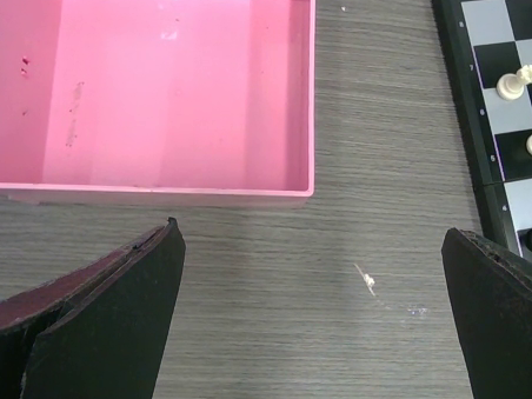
- How far am I from the pink tray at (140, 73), measured at the fingertips in cm? Round it.
= 21
- Check the distance from my fingertips to the board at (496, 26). Give it in cm. Round it.
= 24
- Is the white pawn at (511, 85) positioned less than 50 cm from the arm's fingertips?
= yep
